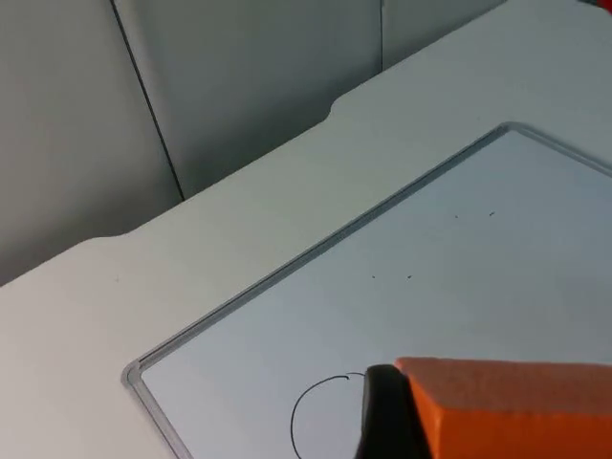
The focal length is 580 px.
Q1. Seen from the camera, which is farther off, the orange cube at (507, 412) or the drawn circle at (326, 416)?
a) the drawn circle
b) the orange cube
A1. a

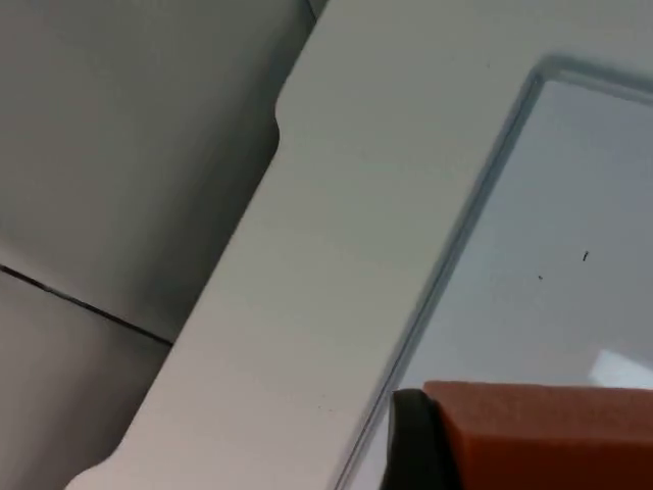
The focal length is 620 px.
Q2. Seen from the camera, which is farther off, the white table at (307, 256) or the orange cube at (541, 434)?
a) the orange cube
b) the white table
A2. b

